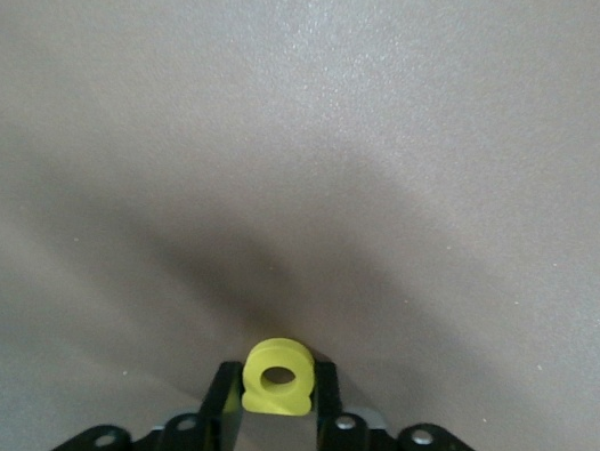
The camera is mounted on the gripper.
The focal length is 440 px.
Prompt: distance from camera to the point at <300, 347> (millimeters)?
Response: ~151mm

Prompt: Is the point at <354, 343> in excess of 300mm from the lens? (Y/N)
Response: N

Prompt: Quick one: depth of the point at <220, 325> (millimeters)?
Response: ~152mm

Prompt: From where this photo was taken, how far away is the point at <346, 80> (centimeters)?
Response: ~13.6cm

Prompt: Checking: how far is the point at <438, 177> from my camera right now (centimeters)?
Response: ~14.1cm

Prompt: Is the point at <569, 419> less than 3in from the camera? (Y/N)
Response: N

